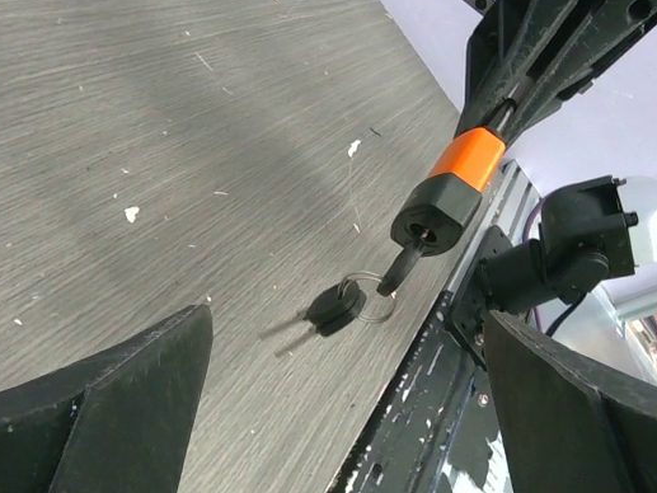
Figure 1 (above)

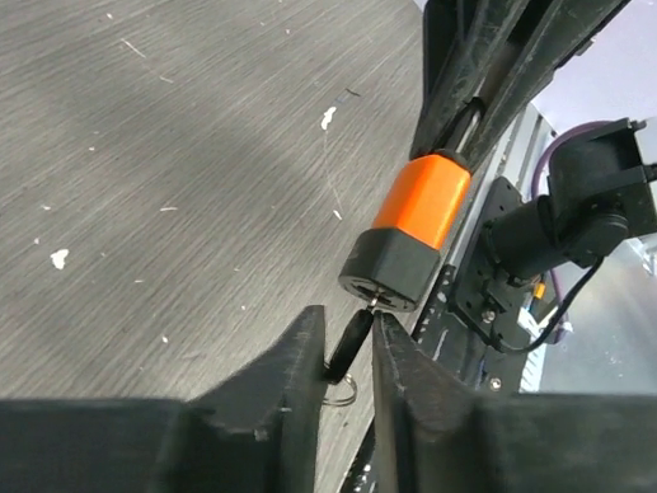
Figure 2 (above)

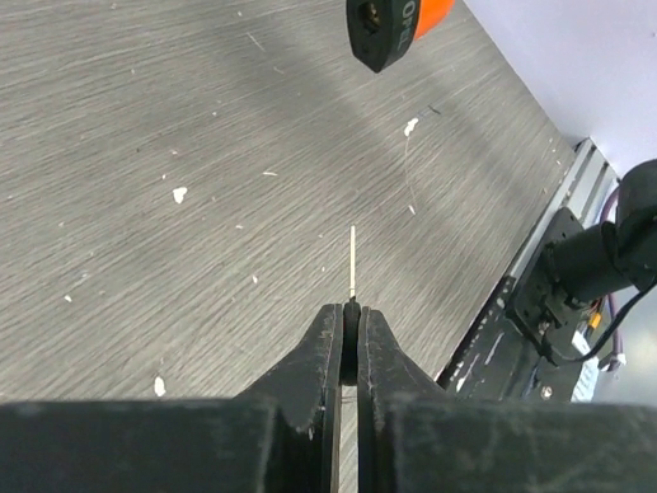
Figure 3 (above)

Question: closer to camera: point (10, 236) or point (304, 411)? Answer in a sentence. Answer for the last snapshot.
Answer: Point (304, 411) is nearer the lens.

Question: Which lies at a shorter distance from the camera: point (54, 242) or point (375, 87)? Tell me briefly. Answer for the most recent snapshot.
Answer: Point (54, 242), it seems.

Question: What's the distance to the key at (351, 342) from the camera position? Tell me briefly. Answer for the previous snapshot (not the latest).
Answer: Approximately 0.140 m.

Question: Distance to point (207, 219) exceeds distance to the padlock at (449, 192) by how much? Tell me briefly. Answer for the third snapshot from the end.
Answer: About 0.142 m further away.

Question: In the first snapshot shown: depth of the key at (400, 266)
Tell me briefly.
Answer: Approximately 0.183 m.

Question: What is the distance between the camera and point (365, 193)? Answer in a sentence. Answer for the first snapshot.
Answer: The depth is 0.441 m.

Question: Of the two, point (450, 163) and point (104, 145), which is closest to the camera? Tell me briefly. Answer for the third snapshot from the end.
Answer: Looks like point (450, 163).

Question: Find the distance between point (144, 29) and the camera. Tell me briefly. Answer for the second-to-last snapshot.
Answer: 0.335 m.

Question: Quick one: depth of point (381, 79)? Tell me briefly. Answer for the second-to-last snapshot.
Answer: About 0.480 m.

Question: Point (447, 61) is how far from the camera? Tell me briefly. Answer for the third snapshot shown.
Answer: 0.536 m or so.

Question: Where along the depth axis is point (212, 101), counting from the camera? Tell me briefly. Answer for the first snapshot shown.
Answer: 0.364 m from the camera.

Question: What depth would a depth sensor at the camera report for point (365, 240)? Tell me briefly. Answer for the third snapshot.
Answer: Roughly 0.349 m from the viewpoint.

